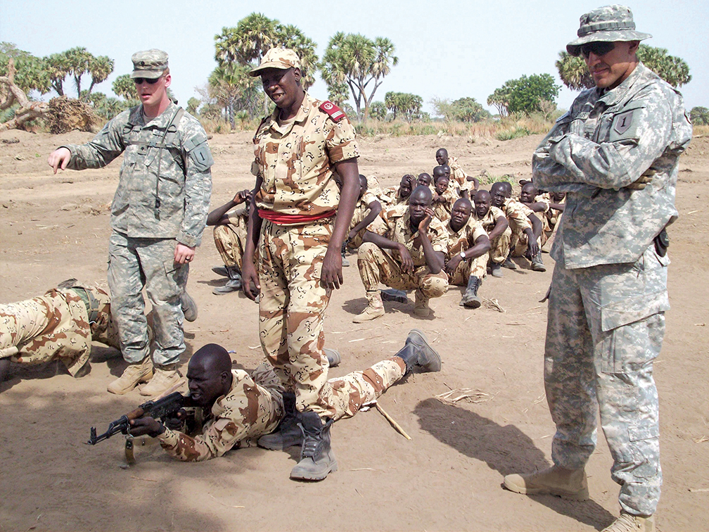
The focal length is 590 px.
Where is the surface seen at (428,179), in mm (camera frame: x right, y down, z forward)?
(1198, -1416, 9695)

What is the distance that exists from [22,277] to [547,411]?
632 centimetres

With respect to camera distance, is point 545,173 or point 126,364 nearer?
point 545,173

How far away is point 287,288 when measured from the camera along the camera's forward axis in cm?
360

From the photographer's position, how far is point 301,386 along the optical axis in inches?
137

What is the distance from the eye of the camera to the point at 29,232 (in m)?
10.2

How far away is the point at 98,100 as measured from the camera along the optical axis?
5056 cm

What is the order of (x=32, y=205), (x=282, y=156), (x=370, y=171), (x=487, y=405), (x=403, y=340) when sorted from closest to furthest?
(x=282, y=156) < (x=487, y=405) < (x=403, y=340) < (x=32, y=205) < (x=370, y=171)

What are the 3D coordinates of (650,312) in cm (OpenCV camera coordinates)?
(137, 22, 276)

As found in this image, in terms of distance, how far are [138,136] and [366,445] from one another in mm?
2773

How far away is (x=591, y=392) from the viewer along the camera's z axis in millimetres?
3109

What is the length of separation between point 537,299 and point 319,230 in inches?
189

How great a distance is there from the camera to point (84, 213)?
38.0ft

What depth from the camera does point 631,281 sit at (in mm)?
2779

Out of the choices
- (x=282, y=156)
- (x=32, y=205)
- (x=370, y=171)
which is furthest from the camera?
(x=370, y=171)

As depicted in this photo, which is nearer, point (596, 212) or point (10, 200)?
point (596, 212)

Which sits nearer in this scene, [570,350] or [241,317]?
[570,350]

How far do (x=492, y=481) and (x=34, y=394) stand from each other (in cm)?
337

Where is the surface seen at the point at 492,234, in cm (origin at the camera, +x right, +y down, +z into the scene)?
(195, -44, 842)

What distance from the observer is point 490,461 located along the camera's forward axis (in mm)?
3705

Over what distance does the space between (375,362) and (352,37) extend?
127 feet

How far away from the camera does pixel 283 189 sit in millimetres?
3455

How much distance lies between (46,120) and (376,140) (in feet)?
41.8
